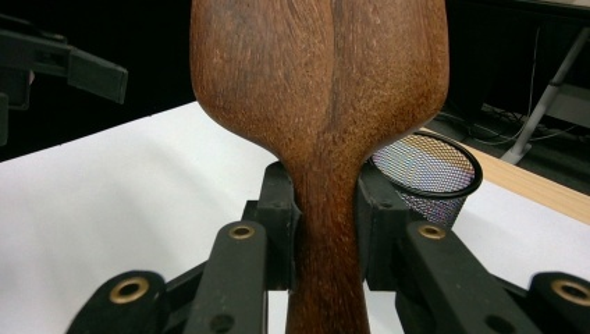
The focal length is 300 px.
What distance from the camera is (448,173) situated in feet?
0.861

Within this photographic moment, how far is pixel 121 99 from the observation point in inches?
8.23

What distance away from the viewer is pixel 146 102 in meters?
0.894

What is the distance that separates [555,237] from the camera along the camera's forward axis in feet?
0.986

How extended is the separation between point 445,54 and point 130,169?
392mm

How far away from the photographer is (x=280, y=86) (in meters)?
0.076

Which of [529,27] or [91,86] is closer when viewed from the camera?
[91,86]

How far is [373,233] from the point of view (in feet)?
0.239

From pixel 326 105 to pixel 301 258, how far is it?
1.62 inches

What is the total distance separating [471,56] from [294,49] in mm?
1712

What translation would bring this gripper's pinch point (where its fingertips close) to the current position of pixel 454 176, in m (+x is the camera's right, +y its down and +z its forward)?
(0.128, 0.002, 0.145)

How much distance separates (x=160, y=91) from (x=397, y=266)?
0.976 metres

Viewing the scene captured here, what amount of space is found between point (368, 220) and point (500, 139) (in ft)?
6.090

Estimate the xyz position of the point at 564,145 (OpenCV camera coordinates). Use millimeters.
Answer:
(1399, -109, 1557)

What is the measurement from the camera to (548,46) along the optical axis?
54.40 inches

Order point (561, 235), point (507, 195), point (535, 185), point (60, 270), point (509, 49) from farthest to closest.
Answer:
point (509, 49) → point (535, 185) → point (507, 195) → point (561, 235) → point (60, 270)

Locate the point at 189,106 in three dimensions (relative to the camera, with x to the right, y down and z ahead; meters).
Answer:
(-0.179, -0.103, 0.518)

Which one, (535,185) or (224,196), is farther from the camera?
(535,185)

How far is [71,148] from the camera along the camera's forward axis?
0.416 m

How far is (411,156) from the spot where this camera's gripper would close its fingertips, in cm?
19.5

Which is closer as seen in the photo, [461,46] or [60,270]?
[60,270]

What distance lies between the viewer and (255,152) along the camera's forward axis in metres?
0.415

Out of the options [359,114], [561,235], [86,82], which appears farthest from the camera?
[561,235]

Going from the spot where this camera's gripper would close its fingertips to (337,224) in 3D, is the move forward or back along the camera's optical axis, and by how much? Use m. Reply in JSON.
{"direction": "back", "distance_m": 0.031}

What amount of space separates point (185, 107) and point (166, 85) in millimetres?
473

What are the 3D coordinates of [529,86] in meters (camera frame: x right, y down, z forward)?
(1.215, -0.411, 1.551)

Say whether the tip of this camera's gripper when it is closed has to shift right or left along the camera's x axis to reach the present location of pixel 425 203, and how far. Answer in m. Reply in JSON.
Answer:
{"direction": "right", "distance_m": 0.083}
